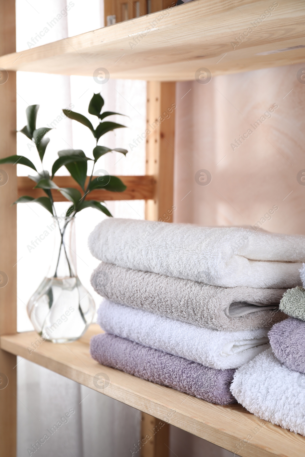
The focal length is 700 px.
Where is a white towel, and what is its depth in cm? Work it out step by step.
Pixel: (183, 337)
Opposite edges: (98, 316), (264, 349)
Span in the image = sqrt((264 - 98)^2 + (349 - 316)^2) = 169 px
True span ≈ 25.3 cm
Depth = focal length * true span / span in the image = 700 * 25.3 / 169 = 104.8 cm
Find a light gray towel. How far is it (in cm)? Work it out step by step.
Pixel: (189, 299)
Opposite edges: (91, 281), (284, 316)
Span in the image = sqrt((284 - 91)^2 + (316 - 281)^2) = 196 px
True span ≈ 29.2 cm
Depth = focal length * true span / span in the image = 700 * 29.2 / 196 = 104.3 cm
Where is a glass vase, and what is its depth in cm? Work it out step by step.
Pixel: (61, 291)
Opposite edges: (60, 342), (64, 219)
Span in the image = sqrt((64 - 60)^2 + (342 - 219)^2) = 123 px
True span ≈ 22.6 cm
Depth = focal length * true span / span in the image = 700 * 22.6 / 123 = 128.6 cm
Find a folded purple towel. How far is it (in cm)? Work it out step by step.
Pixel: (163, 369)
Opposite edges: (90, 343), (235, 400)
Span in the image = sqrt((235 - 90)^2 + (400 - 343)^2) = 156 px
True span ≈ 24.0 cm
Depth = focal length * true span / span in the image = 700 * 24.0 / 156 = 107.7 cm
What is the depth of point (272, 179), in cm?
132.1
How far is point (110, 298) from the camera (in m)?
1.163
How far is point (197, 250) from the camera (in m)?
1.023
